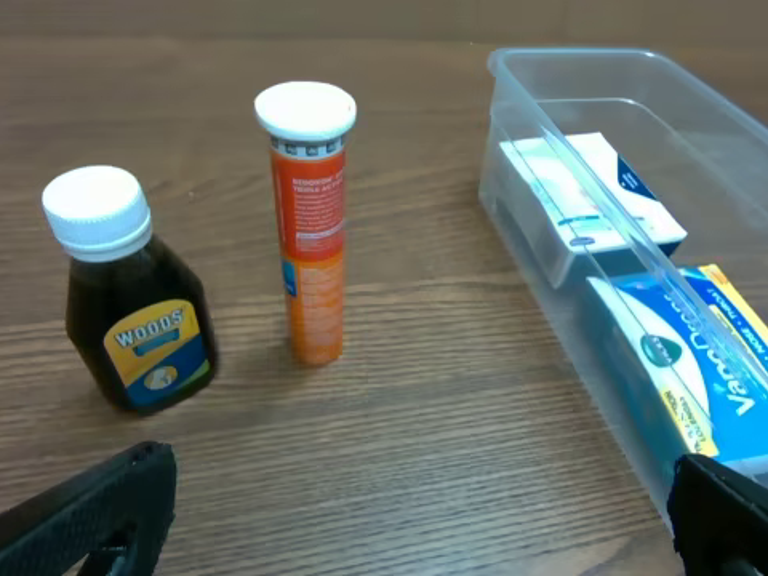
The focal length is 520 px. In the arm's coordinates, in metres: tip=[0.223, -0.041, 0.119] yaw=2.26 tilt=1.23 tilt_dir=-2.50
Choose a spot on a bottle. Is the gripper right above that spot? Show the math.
Bottle: pixel (140, 327)
Where the gripper would land: below the image
Gap right in the image ≈ -0.099 m
Gap up in the image ≈ 0.086 m
Image right, in the arm's axes = (cos(yaw), sin(yaw)) = (cos(2.26), sin(2.26)) = (-0.636, 0.772)
Image up, in the arm's axes = (-sin(yaw), cos(yaw)) = (-0.772, -0.636)
Move = gap right × image right + gap up × image up = -0.099 × (-0.636, 0.772) + 0.086 × (-0.772, -0.636) = (-0.003, -0.131) m
New position = tip + move = (0.223, -0.041) + (-0.003, -0.131) = (0.220, -0.172) m
Length of the move = √((-0.003)² + (-0.131)²) = 0.131 m
Lined up (within 0.02 m)? 0.131 ≥ 0.02, so no
